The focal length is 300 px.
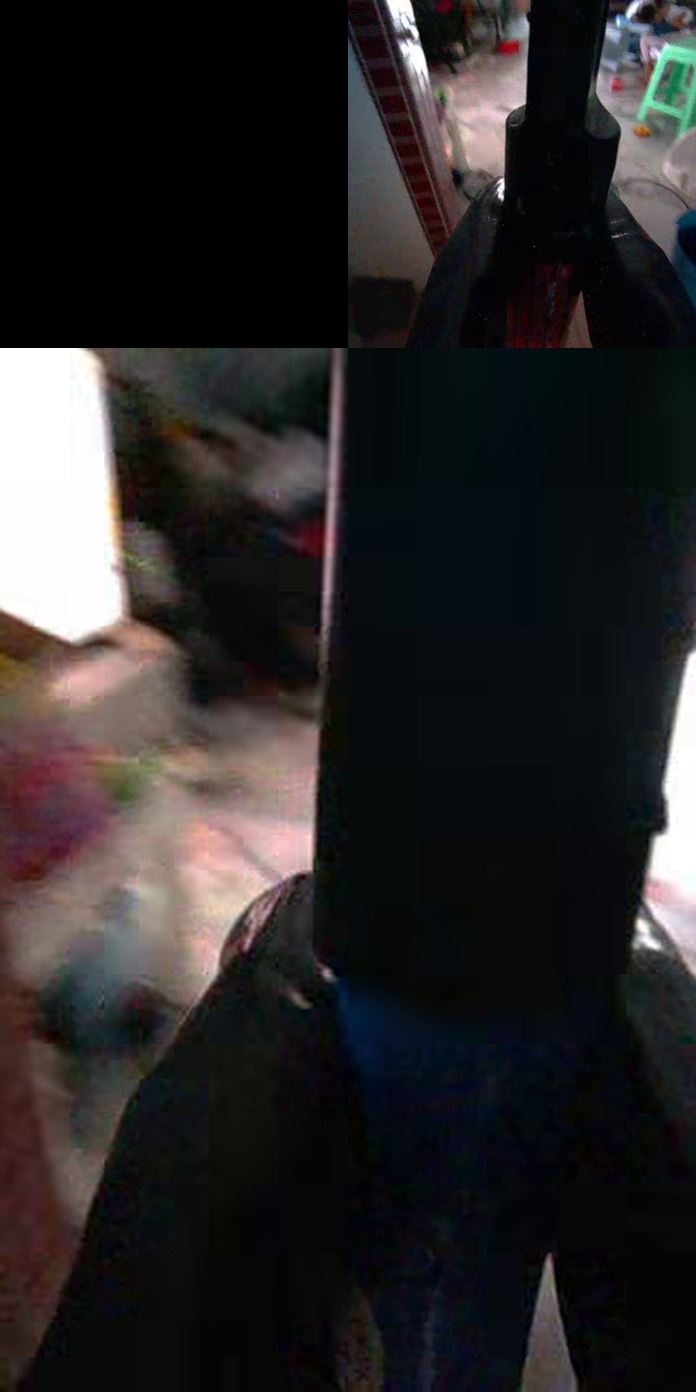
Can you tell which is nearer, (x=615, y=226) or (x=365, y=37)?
(x=615, y=226)

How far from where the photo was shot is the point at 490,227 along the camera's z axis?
0.218 ft

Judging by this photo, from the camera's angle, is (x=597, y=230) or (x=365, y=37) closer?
(x=597, y=230)

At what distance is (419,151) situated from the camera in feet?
1.975

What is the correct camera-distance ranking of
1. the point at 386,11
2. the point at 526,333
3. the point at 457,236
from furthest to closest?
the point at 386,11
the point at 526,333
the point at 457,236

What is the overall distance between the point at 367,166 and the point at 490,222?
64.1 cm

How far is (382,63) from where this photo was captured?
49.1cm

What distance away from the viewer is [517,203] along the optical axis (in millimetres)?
67

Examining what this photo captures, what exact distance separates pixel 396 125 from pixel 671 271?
0.583 metres

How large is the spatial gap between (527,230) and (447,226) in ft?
2.394

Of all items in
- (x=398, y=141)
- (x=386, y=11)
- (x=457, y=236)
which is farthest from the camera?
(x=398, y=141)

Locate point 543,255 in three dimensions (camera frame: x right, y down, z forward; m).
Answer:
(0.005, 0.019, 0.069)

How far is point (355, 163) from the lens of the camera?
0.617 meters

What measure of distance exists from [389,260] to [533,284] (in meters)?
0.884

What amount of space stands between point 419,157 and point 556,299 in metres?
0.580

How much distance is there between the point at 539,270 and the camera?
72 millimetres

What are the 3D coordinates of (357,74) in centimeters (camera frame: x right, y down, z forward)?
(-28.2, -17.1, 50.3)

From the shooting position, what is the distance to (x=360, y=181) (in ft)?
2.126

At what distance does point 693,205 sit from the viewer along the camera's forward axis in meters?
1.168

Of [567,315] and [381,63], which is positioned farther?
[381,63]

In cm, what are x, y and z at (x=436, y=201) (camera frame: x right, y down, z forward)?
(-20.2, 6.5, 69.4)

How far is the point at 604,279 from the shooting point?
0.065 meters

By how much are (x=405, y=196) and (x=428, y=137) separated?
152 millimetres
